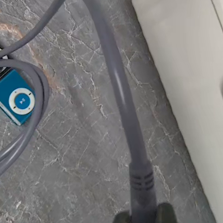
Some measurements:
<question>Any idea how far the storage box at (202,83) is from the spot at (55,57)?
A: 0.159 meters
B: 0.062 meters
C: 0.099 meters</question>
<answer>A</answer>
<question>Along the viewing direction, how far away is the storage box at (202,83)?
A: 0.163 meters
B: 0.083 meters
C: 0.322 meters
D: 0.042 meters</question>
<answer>C</answer>
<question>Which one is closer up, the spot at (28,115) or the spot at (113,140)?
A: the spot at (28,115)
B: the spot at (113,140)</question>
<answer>A</answer>
